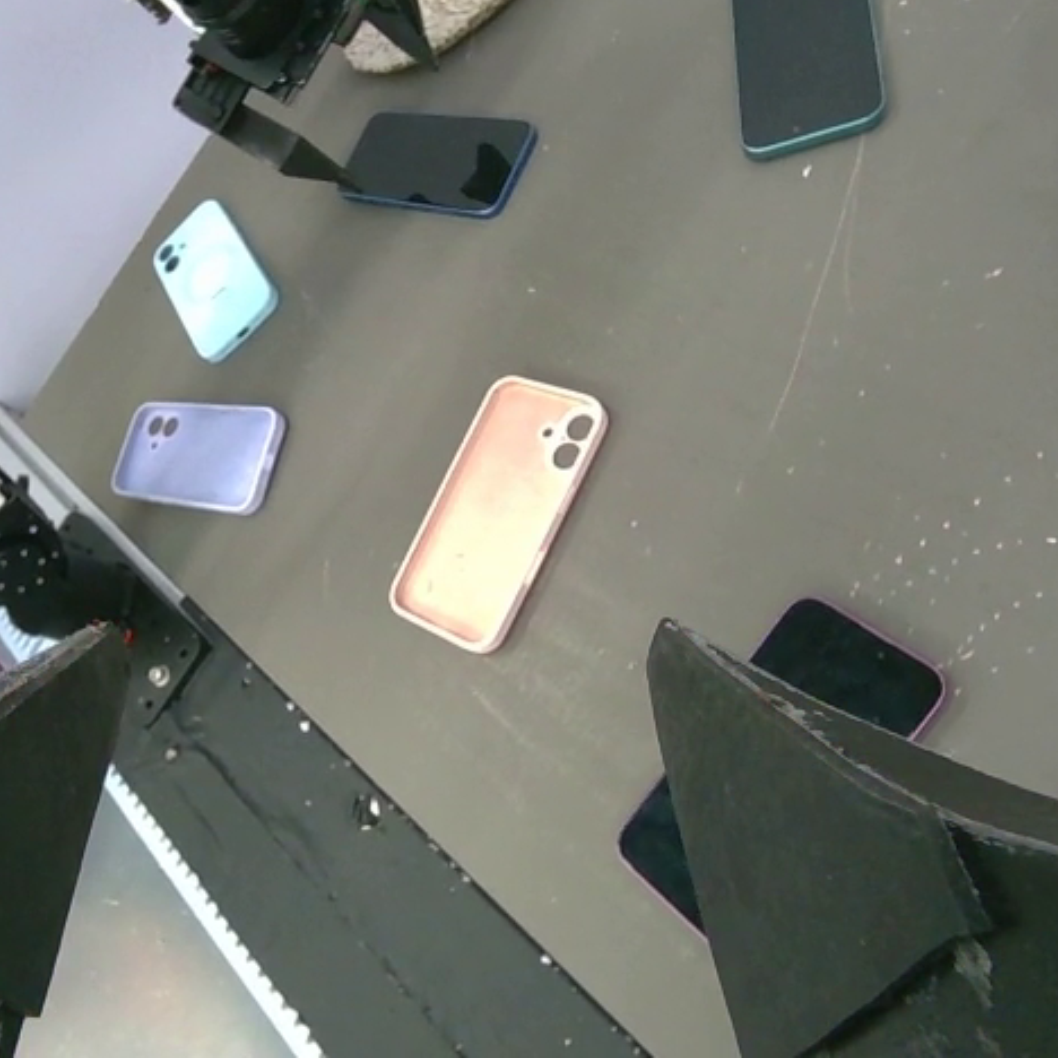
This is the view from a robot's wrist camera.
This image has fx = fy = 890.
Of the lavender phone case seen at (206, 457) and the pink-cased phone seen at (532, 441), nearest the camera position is the pink-cased phone.
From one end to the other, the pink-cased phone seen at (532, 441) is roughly 0.153 m.
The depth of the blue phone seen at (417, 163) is 0.615 m.
